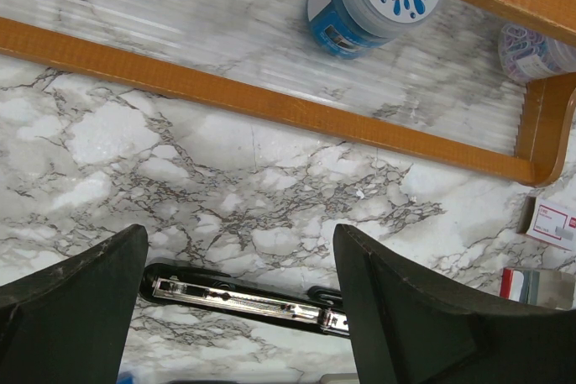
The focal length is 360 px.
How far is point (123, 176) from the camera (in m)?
0.257
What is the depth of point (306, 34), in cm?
28.7
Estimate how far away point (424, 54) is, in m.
0.318
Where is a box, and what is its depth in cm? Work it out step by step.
Location: (548, 223)
Opposite edges: (543, 241), (556, 205)
Span in pixels = √((556 - 543)² + (241 - 205)²) = 38 px
Physical span ≈ 3.9 cm
Distance from the camera = focal length · physical span / span in pixels = 360 · 3.9 / 38 = 36.9 cm
